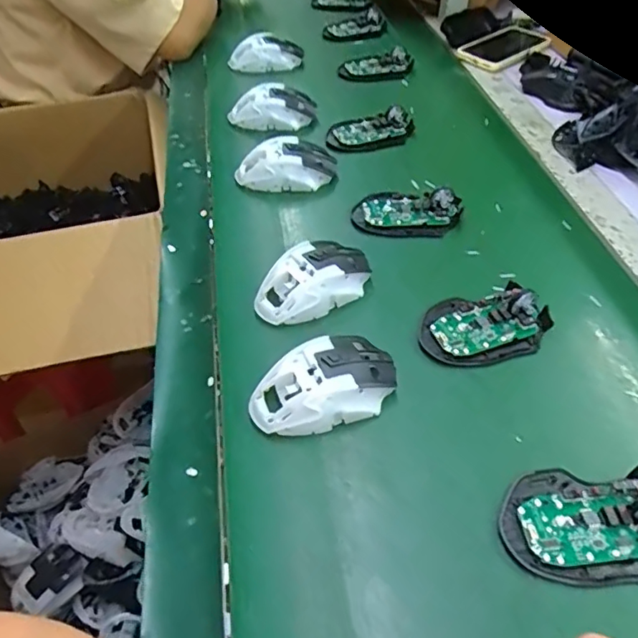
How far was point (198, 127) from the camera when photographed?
0.70 m

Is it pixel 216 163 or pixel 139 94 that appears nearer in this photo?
pixel 216 163

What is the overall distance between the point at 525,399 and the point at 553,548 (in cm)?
11.6

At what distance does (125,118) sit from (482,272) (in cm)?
74.9

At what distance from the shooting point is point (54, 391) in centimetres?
128.6

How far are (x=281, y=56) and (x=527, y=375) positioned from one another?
0.63 meters

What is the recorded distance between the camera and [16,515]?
2.598 feet

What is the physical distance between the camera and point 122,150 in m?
1.01

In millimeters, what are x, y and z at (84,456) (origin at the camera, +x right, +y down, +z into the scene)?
(-380, 224, 873)

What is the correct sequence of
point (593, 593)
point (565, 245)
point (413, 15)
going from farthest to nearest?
point (413, 15) > point (565, 245) > point (593, 593)

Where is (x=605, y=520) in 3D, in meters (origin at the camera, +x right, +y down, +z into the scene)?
(0.186, 0.131, 0.350)

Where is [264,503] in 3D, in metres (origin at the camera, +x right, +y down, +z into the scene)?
(-0.038, 0.129, 0.377)

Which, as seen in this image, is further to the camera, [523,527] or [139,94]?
[139,94]

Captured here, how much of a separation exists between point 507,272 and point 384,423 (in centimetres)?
21.1

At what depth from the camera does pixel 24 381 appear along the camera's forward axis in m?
1.24

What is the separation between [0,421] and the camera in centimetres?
131.4

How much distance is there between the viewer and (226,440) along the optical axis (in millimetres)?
408

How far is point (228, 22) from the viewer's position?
95.1 cm

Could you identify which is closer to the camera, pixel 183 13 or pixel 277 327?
pixel 277 327

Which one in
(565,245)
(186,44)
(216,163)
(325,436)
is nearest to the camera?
(325,436)

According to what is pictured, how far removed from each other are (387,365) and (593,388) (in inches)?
6.49

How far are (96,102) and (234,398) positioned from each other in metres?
0.74

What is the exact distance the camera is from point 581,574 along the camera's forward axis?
33.4 cm
